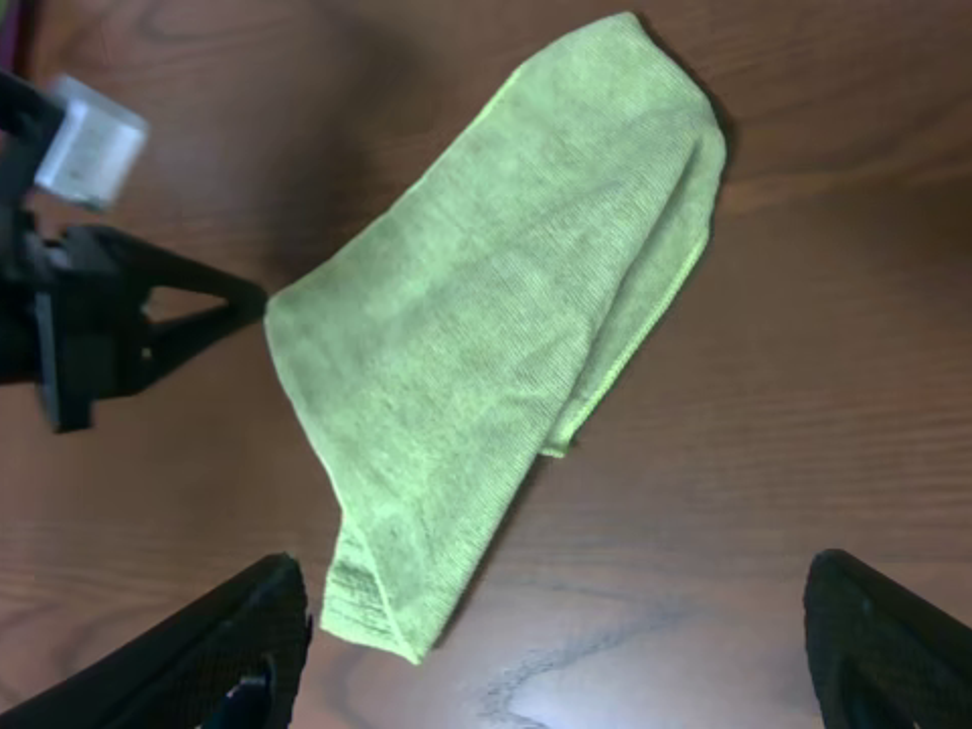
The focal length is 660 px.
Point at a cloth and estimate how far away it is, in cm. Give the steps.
Location: (456, 337)
Opposite edges: (336, 496), (650, 43)
Size in pixels = sqrt((650 - 336)^2 + (496 - 43)^2) = 551 px
Physical size: about 29.4 cm
Depth = focal length * physical size / size in pixels = 660 * 29.4 / 551 = 35.2 cm
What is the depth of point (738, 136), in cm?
32.4
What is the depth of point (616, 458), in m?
0.32
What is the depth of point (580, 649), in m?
0.30
